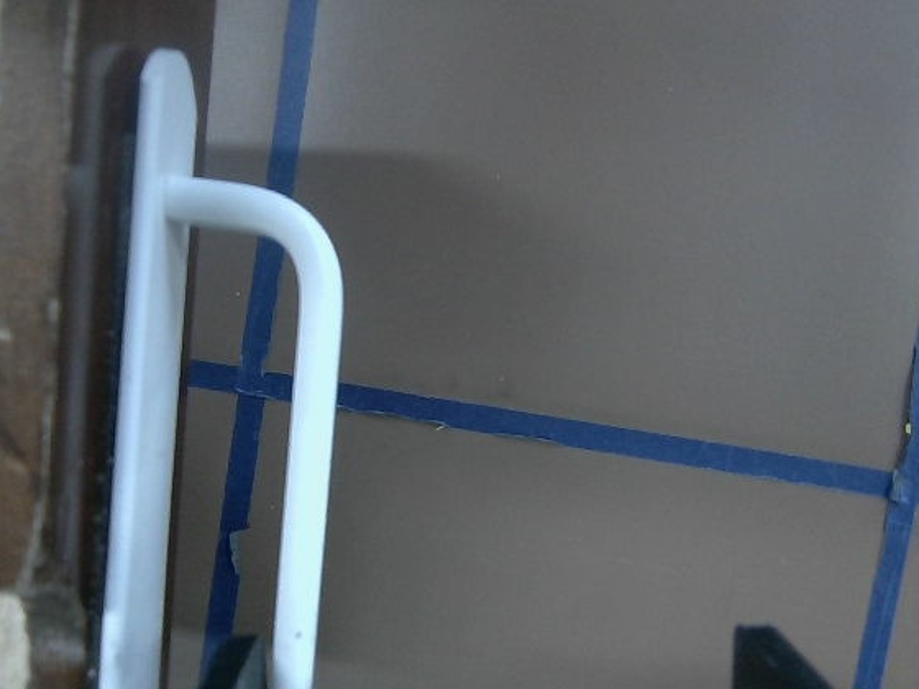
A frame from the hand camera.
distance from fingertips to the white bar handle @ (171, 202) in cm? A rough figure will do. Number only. 11
